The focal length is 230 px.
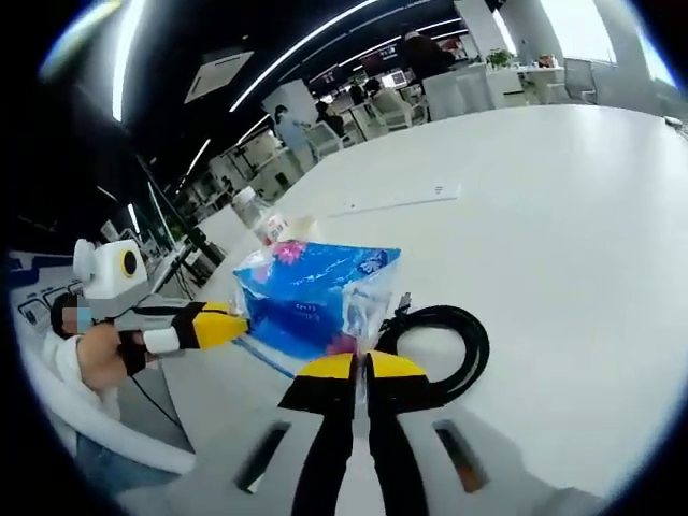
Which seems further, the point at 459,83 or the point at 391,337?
the point at 459,83

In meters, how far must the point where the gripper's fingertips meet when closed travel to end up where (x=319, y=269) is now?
0.064

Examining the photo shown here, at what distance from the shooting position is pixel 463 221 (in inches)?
11.84

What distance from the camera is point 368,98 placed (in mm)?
2397

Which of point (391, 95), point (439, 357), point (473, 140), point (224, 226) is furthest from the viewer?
point (391, 95)

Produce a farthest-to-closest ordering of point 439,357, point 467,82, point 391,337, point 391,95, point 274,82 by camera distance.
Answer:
point 274,82, point 391,95, point 467,82, point 391,337, point 439,357

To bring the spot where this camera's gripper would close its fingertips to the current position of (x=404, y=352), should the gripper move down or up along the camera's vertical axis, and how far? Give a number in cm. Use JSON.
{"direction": "down", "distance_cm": 4.6}

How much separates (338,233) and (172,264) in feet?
1.767

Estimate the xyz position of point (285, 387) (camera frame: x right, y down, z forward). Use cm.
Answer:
(-8.7, 16.8, 23.2)

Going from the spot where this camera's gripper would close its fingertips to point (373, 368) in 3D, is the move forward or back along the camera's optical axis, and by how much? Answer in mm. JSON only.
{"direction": "back", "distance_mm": 39}

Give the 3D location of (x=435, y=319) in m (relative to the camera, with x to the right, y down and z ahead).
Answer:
(0.080, 0.070, 0.212)

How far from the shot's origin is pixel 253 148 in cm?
457.4

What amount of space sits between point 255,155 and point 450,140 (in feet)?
17.264

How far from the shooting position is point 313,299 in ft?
0.452

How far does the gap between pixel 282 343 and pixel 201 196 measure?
5.783 m

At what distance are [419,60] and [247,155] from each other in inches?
170.02

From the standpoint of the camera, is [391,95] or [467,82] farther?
[391,95]

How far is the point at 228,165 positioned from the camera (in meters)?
4.482

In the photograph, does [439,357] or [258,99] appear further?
[258,99]

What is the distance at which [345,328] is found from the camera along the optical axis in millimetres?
121

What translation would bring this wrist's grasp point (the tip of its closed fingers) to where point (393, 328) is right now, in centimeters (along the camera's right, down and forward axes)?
(2.7, 2.4, 9.2)

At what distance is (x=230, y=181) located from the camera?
15.247ft

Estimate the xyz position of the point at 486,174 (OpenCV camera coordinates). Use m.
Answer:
(0.243, -0.142, 0.357)

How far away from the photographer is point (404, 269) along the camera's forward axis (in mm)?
293

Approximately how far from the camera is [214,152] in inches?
165.64

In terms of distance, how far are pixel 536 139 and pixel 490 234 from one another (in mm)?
366

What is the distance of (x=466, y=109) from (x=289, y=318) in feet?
5.078
